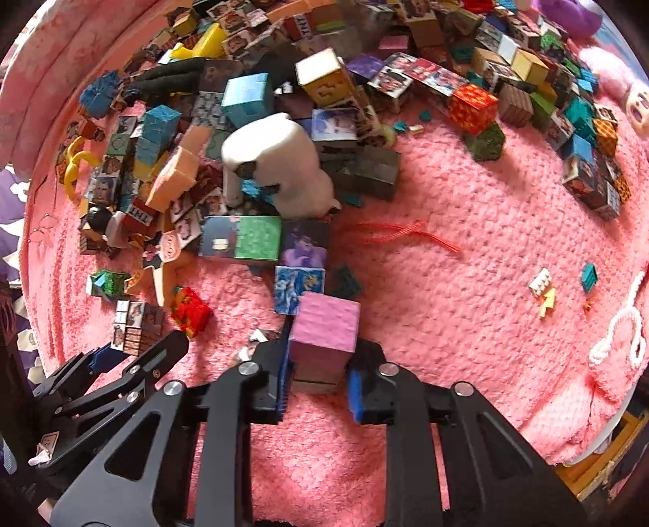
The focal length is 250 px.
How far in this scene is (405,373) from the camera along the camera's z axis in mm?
75

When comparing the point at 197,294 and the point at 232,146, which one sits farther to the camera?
the point at 197,294

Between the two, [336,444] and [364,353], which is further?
[336,444]

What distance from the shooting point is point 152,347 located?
0.119m

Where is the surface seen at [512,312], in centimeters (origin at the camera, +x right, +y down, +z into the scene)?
(10.8, 2.9, 10.9)

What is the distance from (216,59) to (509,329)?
0.220 meters

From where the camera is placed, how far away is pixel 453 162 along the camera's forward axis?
126mm

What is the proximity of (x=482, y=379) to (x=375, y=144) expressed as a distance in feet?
0.482

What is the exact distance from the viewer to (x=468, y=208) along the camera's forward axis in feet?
0.395

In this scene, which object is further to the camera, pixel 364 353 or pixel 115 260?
pixel 115 260

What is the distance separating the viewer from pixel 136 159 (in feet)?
0.461

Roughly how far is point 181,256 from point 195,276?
0.057 ft

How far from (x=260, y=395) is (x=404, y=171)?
131 mm

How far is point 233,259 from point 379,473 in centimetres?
15.2

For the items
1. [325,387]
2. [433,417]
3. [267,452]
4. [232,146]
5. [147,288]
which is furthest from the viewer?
[147,288]

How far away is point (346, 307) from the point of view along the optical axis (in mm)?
91

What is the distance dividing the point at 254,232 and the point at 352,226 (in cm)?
5.4

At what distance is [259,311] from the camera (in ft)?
0.474

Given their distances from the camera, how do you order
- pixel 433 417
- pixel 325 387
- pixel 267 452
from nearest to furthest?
pixel 433 417
pixel 325 387
pixel 267 452

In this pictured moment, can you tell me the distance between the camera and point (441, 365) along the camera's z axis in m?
0.114

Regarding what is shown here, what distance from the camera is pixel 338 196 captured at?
0.455ft

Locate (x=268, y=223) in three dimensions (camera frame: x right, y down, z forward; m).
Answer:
(-0.023, -0.017, 0.108)

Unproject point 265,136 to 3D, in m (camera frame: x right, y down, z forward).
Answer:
(-0.021, -0.047, 0.084)
